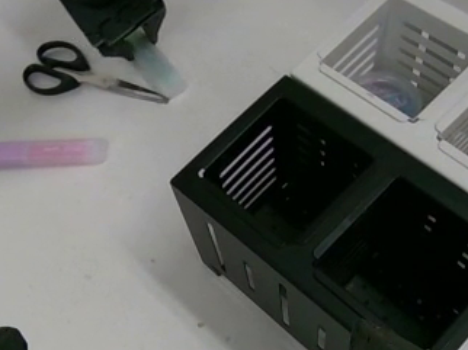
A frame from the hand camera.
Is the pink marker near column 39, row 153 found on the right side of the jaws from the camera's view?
no

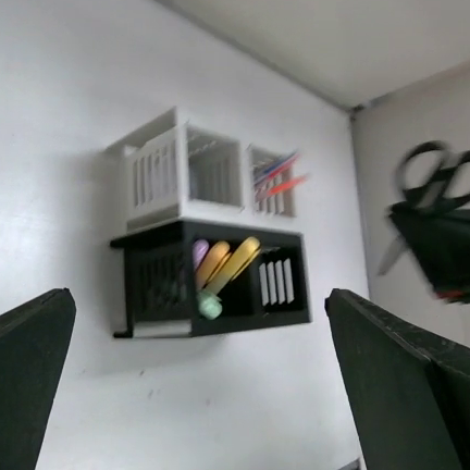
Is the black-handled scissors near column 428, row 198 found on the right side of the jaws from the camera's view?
yes

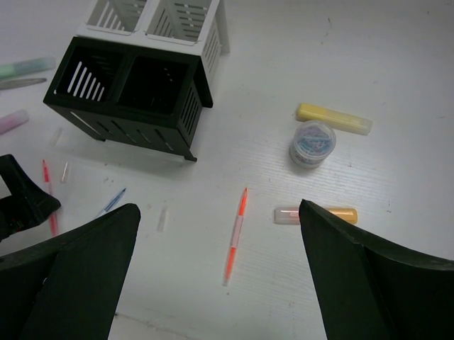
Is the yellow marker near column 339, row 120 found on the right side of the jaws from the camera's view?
yes

